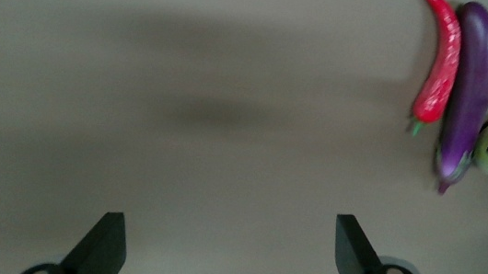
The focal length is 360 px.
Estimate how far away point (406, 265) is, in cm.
51.5
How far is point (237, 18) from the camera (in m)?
0.36
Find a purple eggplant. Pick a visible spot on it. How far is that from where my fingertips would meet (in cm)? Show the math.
Where the fingertips would meet: at (231, 221), depth: about 16.4 cm
Purple eggplant: at (469, 103), depth: about 41.1 cm
Ahead = object depth - fingertip depth = 41.1 - 16.4 = 24.7 cm
Right of the fingertips: about 25.9 cm
Down from the fingertips: about -4.3 cm
Distance = sqrt(ahead^2 + right^2 + down^2) = sqrt(24.7^2 + 25.9^2 + (-4.3)^2) = 36.0 cm
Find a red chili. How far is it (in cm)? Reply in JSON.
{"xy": [430, 103], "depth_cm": 41.0}
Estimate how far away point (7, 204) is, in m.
0.39
